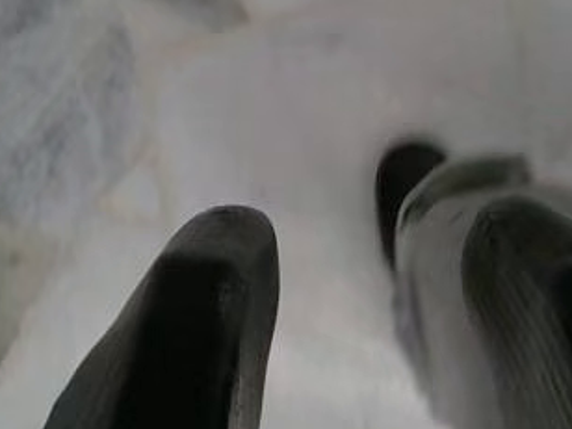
distance from camera to the surface at (110, 186)?

67.2 centimeters from the camera.

What's the range from the camera to the surface at (409, 91)?

Close to 63.1 centimeters.

What depth does the camera see the surface at (342, 405) at?

Looks like 67.2 centimeters.

How much further away from here is the surface at (130, 41) than the surface at (238, 210)?

56.3 centimeters behind.

What's the distance between the surface at (130, 41) and the surface at (342, 405)?

~36.8 centimeters

What distance is the surface at (353, 15) from the camera at?

It's 62.9 centimeters away.

Give an estimate of the distance between the surface at (238, 210) and the surface at (409, 91).

approx 56.2 centimeters

